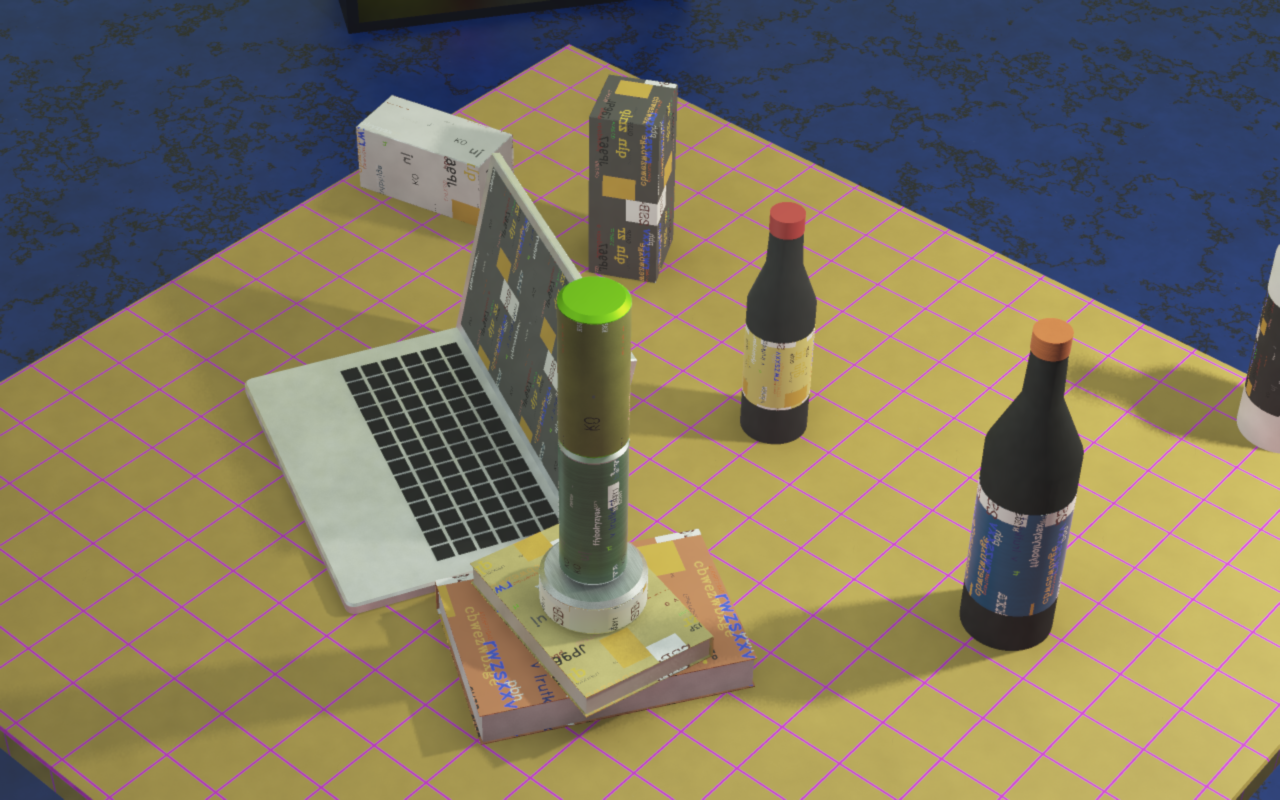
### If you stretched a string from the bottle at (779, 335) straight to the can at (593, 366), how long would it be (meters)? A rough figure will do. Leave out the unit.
0.4

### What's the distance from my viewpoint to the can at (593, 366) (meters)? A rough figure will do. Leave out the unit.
1.7

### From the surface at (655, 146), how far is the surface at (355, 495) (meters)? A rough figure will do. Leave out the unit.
0.4

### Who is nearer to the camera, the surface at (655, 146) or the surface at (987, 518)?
surface at (987, 518)

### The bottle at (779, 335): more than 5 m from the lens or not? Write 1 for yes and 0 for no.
0

